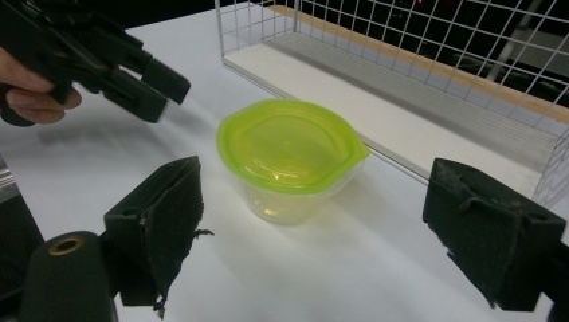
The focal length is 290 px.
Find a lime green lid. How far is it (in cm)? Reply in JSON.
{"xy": [291, 146], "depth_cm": 21.9}
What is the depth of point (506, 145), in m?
0.300
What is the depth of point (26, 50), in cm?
18.4
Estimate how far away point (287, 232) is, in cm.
23.0
